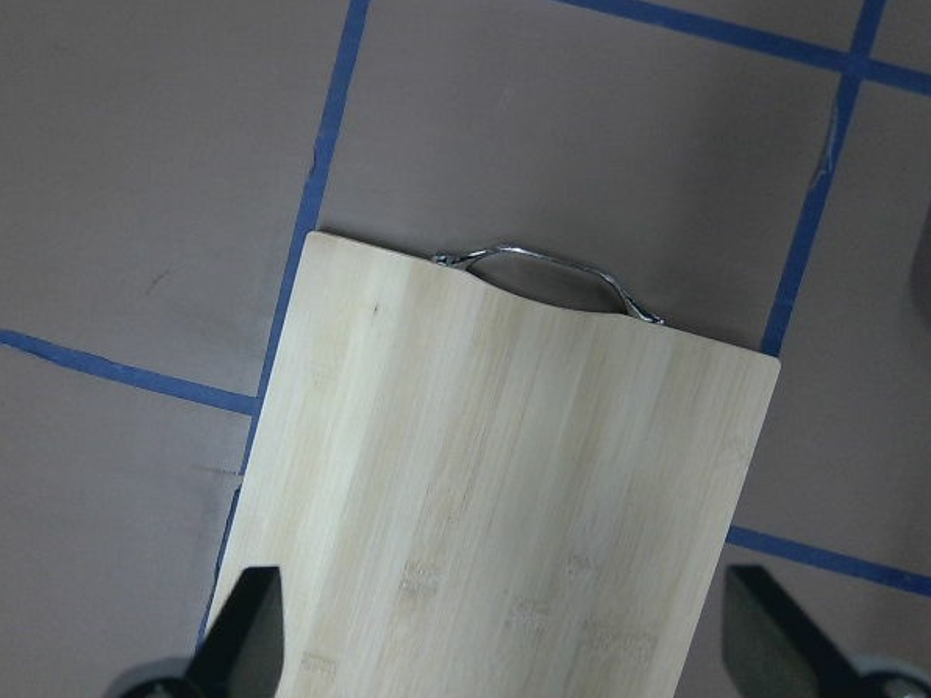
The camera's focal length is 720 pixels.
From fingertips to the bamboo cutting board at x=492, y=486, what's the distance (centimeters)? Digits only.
20.2
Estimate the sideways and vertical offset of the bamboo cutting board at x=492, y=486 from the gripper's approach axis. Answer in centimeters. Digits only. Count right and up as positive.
[1.2, -4.5]
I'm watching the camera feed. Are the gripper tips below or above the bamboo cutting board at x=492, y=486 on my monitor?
below
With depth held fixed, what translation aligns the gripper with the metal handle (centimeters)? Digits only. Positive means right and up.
[-1.0, 6.7]
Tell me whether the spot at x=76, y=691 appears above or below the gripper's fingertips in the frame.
below
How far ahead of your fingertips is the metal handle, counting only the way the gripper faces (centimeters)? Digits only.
21.1
